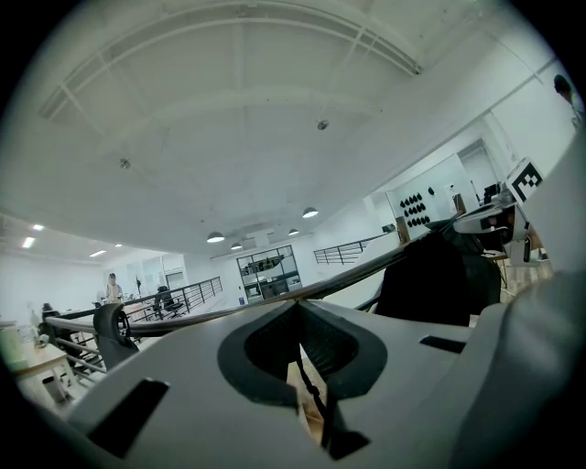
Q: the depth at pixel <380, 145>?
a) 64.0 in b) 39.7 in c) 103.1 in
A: c
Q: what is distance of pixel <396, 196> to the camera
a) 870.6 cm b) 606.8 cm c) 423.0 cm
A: c
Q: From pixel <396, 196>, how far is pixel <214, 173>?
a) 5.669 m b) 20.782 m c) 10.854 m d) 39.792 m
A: a
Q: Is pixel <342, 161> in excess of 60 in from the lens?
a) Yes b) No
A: a
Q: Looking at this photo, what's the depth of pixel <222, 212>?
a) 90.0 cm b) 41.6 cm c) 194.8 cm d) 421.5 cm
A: d
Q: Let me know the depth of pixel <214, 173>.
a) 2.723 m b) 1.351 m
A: a
